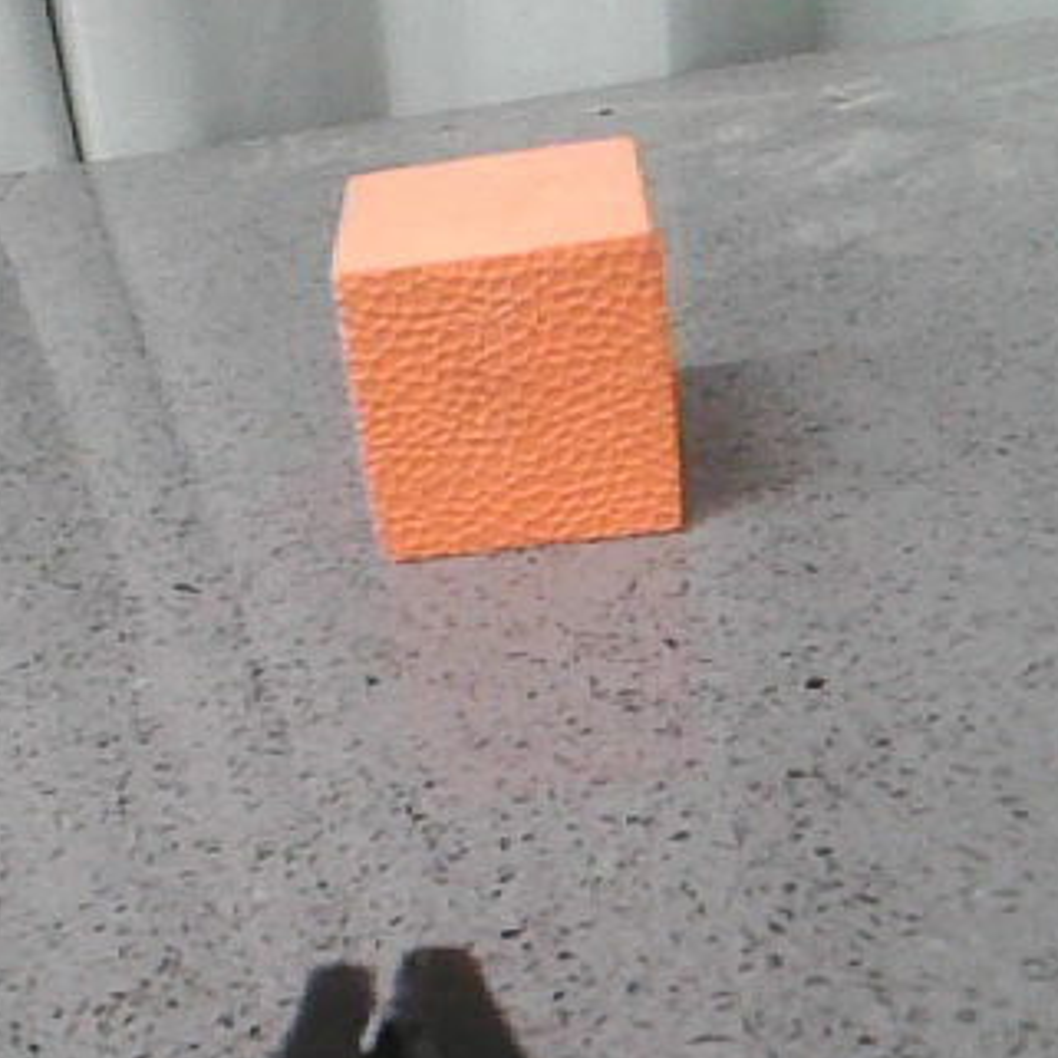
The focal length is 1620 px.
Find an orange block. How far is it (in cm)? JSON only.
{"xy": [502, 278], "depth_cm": 28.7}
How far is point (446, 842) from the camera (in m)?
0.24
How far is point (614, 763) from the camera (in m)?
0.25
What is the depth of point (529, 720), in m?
0.27
